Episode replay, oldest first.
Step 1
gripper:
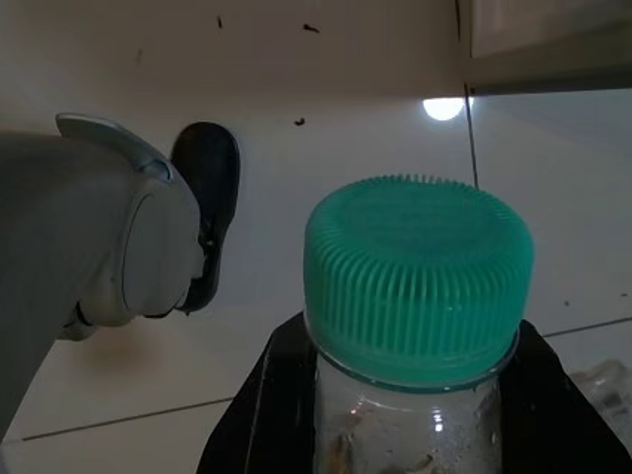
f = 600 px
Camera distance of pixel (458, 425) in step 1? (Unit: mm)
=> 77
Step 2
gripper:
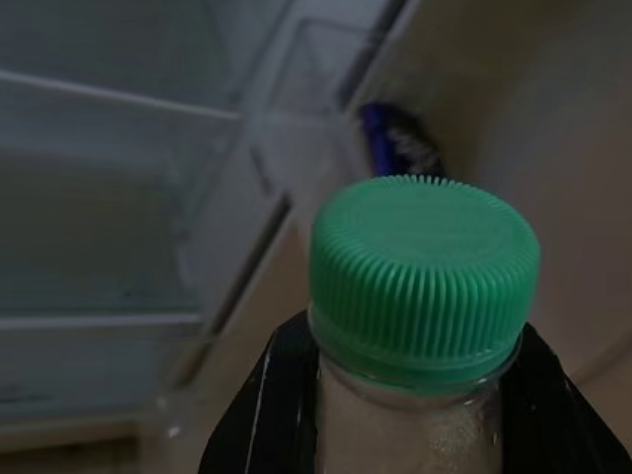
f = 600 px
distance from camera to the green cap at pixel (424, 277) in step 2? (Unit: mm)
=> 66
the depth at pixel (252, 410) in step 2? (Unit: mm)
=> 81
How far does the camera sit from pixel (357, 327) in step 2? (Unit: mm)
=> 71
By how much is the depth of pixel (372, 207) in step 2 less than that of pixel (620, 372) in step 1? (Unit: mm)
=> 668
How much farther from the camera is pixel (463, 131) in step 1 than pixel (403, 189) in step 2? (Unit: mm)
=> 598
